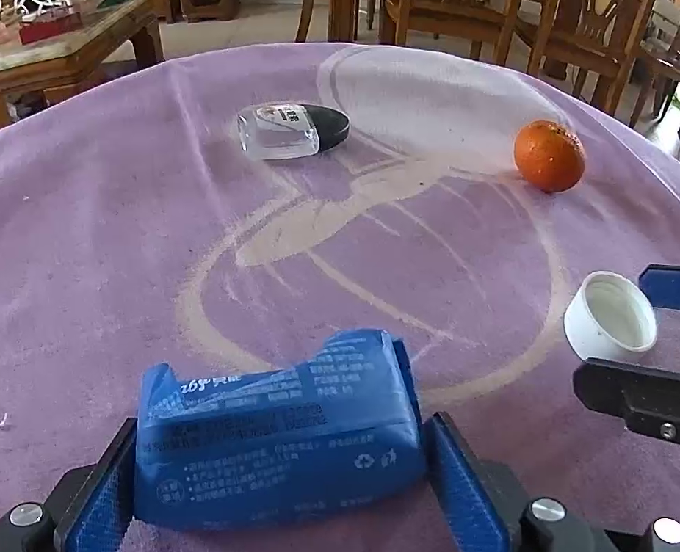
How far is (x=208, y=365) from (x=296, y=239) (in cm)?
6.0

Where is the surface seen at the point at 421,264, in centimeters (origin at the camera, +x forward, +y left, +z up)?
(16.9, -3.1, 0.4)

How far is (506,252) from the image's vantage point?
0.18 metres

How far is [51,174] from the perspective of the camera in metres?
0.19

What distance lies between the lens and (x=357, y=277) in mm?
162

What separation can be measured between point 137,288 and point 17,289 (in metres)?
0.05

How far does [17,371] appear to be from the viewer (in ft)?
0.40

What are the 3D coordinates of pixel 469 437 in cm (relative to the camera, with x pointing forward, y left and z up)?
(12.4, -3.9, -4.7)

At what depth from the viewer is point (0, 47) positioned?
1227mm

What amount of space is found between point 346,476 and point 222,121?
0.19 metres

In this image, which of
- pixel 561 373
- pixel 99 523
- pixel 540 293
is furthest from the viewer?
pixel 540 293

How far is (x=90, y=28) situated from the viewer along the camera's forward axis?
1235 mm

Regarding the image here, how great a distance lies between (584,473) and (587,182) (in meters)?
0.16

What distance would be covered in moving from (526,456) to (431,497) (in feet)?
0.11

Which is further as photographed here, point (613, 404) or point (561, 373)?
point (561, 373)

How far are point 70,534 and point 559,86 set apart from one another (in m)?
2.72

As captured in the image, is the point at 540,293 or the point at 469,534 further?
the point at 540,293

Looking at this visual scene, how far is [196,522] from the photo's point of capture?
0.293ft

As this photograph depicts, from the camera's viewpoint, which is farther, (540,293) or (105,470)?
(540,293)

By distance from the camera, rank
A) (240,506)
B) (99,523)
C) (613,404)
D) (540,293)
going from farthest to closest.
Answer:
(540,293) → (613,404) → (240,506) → (99,523)

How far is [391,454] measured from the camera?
99mm

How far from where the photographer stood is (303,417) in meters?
0.10

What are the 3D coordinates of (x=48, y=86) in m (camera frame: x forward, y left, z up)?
(1.205, 0.957, 0.670)
